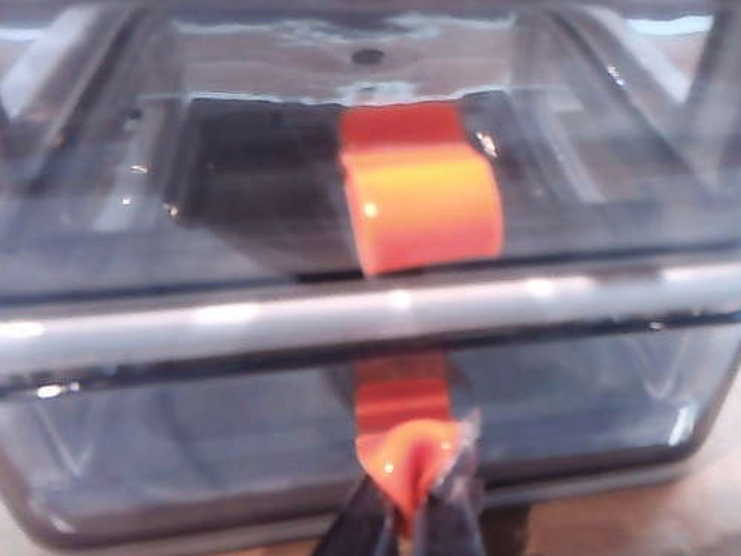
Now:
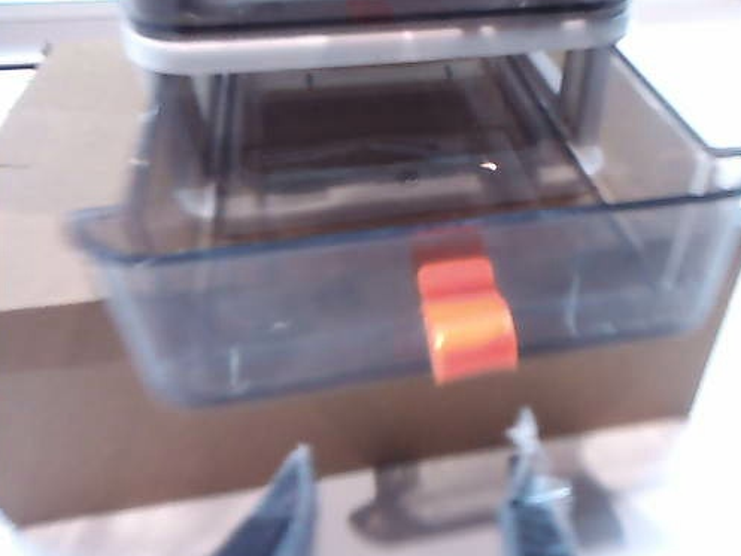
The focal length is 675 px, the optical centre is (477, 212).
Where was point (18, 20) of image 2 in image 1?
out of view
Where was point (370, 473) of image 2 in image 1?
out of view
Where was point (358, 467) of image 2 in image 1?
out of view
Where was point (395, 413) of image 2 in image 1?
out of view
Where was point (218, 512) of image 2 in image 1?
out of view
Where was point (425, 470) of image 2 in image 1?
out of view
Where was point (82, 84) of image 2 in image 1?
out of view
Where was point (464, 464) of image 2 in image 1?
out of view
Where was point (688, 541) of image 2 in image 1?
out of view
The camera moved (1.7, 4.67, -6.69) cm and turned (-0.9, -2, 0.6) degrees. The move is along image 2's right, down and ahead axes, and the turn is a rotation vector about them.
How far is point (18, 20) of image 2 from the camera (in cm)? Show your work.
Same point in image 1: out of view, so can't triangulate
Estimated depth ≈ 57.0 cm
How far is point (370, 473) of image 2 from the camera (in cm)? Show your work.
Same point in image 1: out of view, so can't triangulate
Estimated depth ≈ 24.1 cm
